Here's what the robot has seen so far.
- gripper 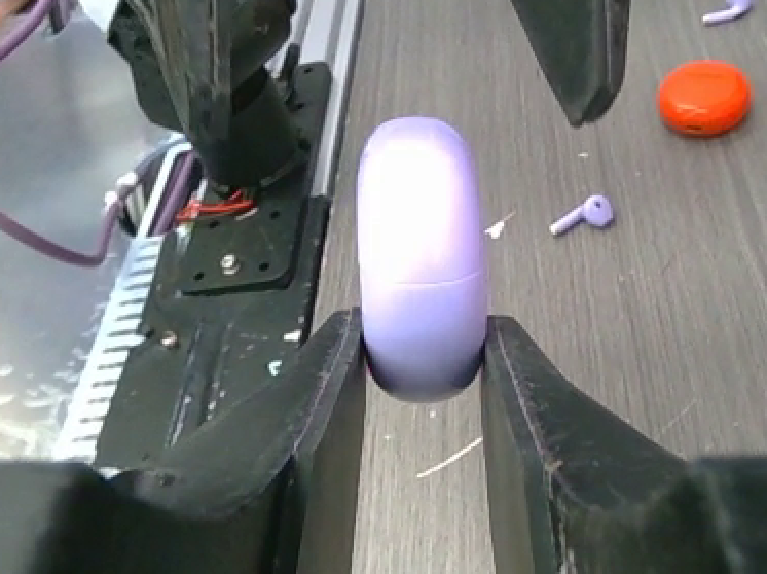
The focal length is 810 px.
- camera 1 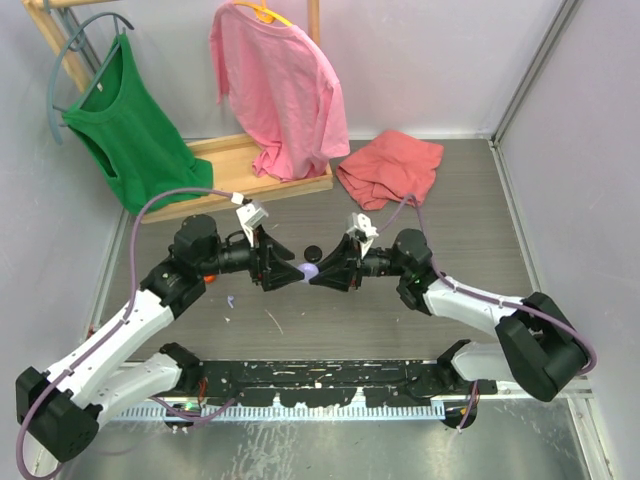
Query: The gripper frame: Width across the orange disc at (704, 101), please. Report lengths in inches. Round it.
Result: Maybe 2 in.
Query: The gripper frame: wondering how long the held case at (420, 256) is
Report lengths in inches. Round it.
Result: About 2 in.
